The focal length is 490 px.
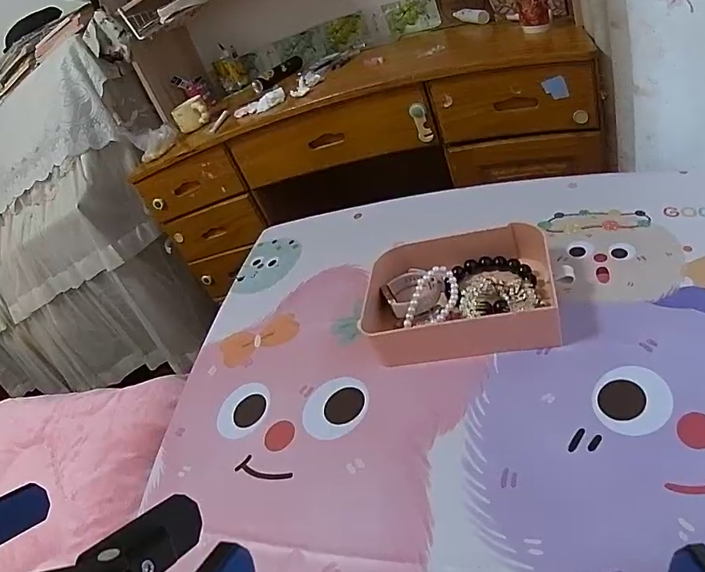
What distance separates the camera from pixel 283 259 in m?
0.685

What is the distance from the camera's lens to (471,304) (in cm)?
44.8

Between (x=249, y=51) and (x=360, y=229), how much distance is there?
45.96 inches

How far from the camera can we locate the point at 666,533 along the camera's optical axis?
24.5 cm

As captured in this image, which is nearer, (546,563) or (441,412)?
(546,563)

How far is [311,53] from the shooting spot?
4.829 ft

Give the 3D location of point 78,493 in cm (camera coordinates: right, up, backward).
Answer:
(-50.2, -31.5, -71.0)

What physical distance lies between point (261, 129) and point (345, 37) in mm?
549

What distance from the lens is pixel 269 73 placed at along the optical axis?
1346 mm

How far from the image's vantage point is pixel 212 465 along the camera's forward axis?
1.502 ft

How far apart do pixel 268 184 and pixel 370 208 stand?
2.136 feet

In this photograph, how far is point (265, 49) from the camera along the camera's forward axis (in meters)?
1.486

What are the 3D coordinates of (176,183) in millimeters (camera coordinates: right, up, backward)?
(-479, 293, -1250)

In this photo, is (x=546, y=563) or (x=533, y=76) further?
(x=533, y=76)

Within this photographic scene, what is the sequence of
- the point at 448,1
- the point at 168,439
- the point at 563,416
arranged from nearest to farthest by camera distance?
the point at 563,416 → the point at 168,439 → the point at 448,1

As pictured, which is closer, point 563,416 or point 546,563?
point 546,563

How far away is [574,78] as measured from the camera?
84.5 centimetres

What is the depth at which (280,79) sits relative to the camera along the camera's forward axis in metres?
1.340

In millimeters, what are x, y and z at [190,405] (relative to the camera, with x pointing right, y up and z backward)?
(-193, -128, -540)

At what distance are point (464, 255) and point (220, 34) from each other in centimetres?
140.1

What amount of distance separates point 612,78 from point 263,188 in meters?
0.859

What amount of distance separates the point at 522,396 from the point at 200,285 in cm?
139.0

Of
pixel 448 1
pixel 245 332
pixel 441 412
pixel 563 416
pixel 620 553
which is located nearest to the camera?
pixel 620 553
